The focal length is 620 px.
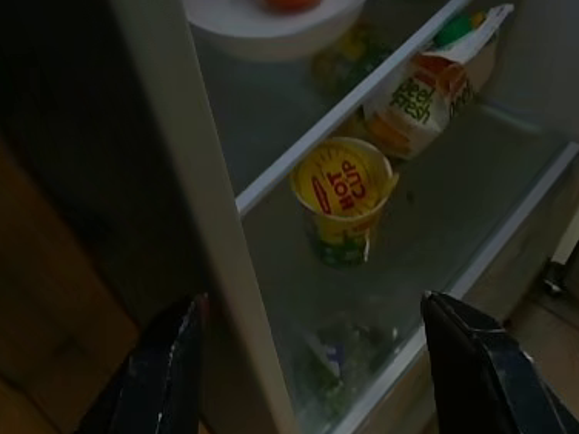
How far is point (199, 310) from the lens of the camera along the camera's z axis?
112 millimetres

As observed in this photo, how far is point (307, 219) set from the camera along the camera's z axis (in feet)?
1.873

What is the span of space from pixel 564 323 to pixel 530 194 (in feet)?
1.071

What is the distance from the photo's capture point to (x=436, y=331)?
0.104m

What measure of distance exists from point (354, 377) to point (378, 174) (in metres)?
0.196

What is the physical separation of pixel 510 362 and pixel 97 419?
0.055m

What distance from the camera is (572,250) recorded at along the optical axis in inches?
33.31

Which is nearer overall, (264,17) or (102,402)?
(102,402)

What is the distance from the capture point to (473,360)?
86 mm

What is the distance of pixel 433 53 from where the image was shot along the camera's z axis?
481 millimetres

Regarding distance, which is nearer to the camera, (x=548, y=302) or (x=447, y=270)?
(x=447, y=270)

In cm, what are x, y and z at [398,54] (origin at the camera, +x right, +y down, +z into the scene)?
(7.8, -11.6, 45.3)

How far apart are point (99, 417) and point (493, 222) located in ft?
2.043

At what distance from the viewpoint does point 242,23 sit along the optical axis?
471 mm

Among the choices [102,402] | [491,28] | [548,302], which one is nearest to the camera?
[102,402]

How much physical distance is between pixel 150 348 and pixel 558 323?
0.913 metres

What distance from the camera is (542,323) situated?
2.934 feet

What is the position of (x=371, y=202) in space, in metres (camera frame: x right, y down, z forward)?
(0.075, -0.013, 0.571)

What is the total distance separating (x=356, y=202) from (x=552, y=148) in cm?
27.8

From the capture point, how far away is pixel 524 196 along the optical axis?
26.16 inches

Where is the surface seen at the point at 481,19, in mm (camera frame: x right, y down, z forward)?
(150, -155, 497)

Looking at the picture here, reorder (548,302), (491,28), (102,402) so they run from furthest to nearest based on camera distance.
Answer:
(548,302) → (491,28) → (102,402)

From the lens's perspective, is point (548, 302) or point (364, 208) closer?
point (364, 208)
